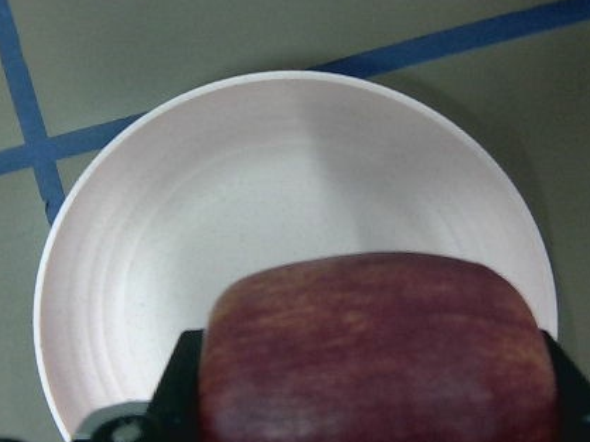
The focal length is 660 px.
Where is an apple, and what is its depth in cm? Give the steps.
Location: (378, 386)
Opposite edges: (199, 399), (555, 395)
Apparent size = √((555 - 199)² + (399 - 395)²) = 356 px
Actual size ≈ 6.5 cm
Depth = focal length · actual size / apparent size = 660 · 6.5 / 356 = 12.1 cm
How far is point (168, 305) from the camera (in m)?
0.273
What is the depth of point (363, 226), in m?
0.266
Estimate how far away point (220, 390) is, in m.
0.119
